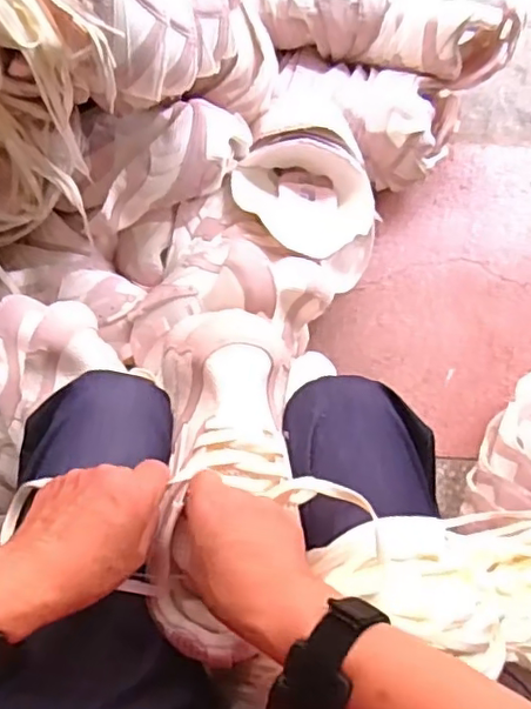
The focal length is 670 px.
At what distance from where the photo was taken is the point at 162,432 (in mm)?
500

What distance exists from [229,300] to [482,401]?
0.43 m

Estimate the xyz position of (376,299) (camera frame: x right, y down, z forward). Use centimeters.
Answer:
(16.1, -8.0, 98.1)

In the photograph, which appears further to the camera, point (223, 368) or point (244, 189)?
point (244, 189)

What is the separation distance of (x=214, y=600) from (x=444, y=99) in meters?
0.84

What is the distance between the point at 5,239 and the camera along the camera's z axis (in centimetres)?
82.7

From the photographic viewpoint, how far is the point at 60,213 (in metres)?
0.85

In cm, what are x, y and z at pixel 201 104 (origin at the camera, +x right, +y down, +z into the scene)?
(-7.8, -30.3, 82.2)

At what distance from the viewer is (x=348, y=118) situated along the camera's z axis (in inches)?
37.80

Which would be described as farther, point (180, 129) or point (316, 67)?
point (316, 67)

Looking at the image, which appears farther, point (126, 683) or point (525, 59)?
point (525, 59)

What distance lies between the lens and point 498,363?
3.173ft

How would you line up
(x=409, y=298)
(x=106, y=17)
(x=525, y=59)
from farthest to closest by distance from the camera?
(x=525, y=59) → (x=409, y=298) → (x=106, y=17)

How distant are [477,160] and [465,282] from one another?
20.5 cm

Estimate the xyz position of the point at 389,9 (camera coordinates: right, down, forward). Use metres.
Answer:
(0.168, -0.468, 0.931)

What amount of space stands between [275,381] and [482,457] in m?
0.44

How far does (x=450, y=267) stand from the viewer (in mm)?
1010

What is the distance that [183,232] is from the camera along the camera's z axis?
33.87 inches

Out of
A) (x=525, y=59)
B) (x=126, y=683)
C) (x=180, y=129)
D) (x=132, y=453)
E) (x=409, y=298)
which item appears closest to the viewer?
(x=126, y=683)

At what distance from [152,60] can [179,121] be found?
0.17 meters

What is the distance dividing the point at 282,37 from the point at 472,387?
1.828 feet

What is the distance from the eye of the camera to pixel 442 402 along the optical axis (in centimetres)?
95.0

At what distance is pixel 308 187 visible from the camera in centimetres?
94.3
